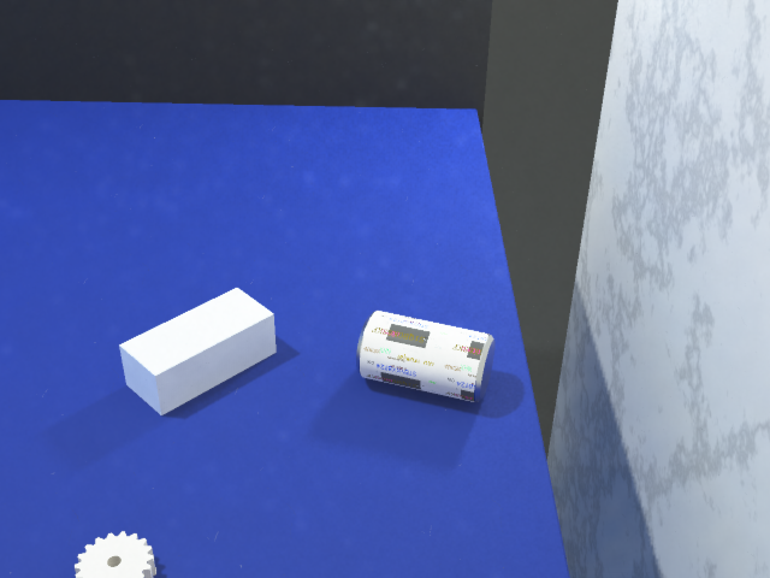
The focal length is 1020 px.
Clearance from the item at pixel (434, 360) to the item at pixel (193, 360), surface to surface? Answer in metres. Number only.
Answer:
0.092
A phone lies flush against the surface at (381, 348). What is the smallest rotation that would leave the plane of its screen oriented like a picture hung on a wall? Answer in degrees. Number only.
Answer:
38
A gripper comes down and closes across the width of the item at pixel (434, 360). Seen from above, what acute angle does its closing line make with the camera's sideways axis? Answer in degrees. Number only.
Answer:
72
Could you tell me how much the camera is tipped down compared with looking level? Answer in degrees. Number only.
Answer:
37
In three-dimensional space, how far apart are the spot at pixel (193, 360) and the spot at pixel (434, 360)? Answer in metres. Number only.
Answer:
0.222
